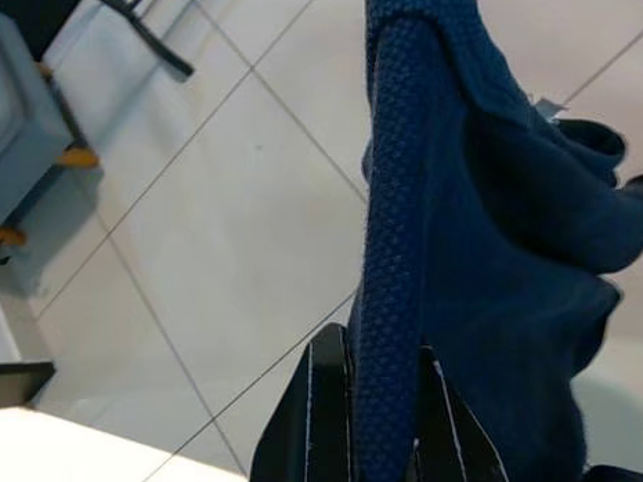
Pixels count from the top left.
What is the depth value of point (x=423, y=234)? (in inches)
Approx. 2.9 in.

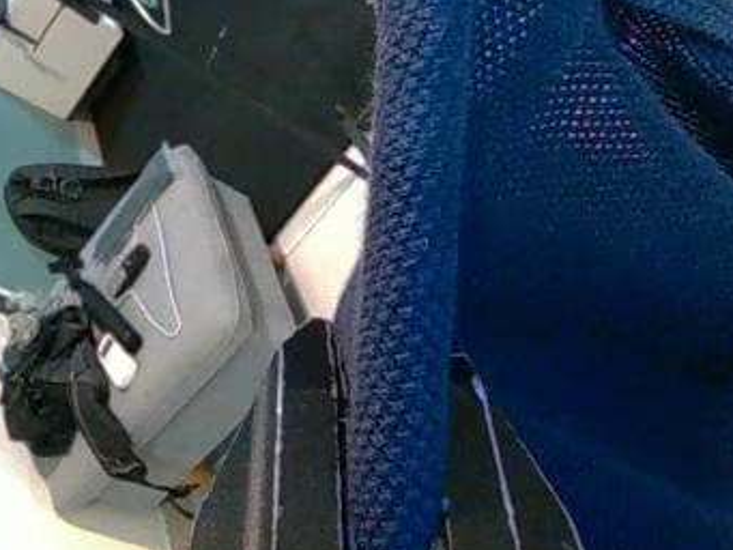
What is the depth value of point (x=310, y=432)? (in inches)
Approx. 3.1 in.

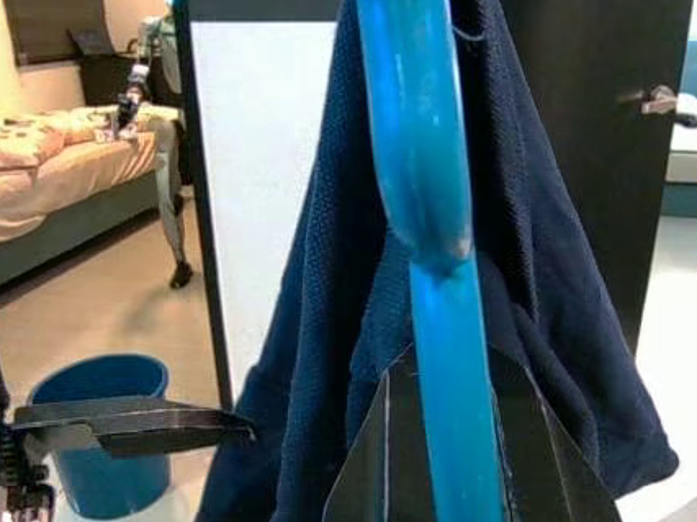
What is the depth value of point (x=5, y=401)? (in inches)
Approx. 8.7 in.

